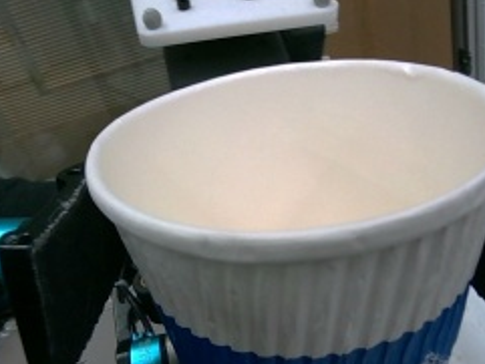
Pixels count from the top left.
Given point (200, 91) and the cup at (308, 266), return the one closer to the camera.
the cup at (308, 266)
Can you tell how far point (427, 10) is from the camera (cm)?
~190 cm
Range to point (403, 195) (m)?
~0.10 m
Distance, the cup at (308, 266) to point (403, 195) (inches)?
~2 in
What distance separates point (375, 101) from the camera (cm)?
~10 cm
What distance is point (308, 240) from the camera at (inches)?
~2 in
